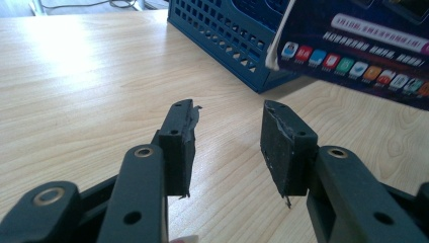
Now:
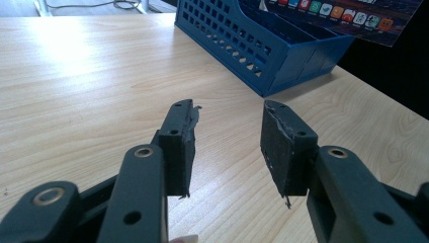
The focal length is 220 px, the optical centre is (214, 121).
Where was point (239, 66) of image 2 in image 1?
[233, 62]
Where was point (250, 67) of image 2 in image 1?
[244, 63]
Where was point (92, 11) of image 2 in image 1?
[88, 10]
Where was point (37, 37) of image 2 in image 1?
[24, 38]
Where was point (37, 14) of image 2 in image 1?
[33, 14]
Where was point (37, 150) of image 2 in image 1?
[21, 155]
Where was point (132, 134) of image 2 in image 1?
[121, 135]
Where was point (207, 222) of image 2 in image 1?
[199, 225]
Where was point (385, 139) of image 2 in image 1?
[385, 132]
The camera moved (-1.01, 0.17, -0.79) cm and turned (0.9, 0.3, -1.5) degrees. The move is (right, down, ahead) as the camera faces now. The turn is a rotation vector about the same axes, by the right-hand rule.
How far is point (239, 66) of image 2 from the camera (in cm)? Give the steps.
Same point in image 1: (233, 62)
Lens distortion: small
Without the rotation = (233, 62) rotated by (-0.9, -0.3, 1.5) degrees = (233, 66)
Disparity in x = 233 − 239 = -6 px, too small to triangulate
Depth by eye ≈ 36.0 cm
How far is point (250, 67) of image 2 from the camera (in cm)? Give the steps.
Same point in image 1: (244, 63)
Lens distortion: small
Without the rotation = (244, 63) rotated by (-0.9, -0.3, 1.5) degrees = (244, 68)
Disparity in x = 244 − 250 = -6 px, too small to triangulate
Depth by eye ≈ 36.3 cm
